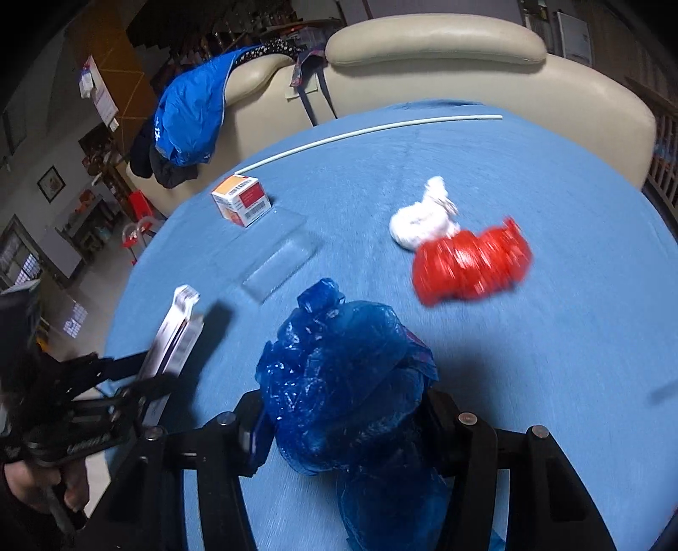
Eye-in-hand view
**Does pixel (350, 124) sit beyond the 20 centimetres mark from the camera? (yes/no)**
yes

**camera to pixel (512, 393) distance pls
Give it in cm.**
12.7 centimetres

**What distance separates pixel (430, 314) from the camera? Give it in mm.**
175 millimetres

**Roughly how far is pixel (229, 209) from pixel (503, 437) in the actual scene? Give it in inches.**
13.6 inches

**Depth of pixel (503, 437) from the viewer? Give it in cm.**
6.5 centimetres

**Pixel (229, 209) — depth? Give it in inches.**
11.8 inches

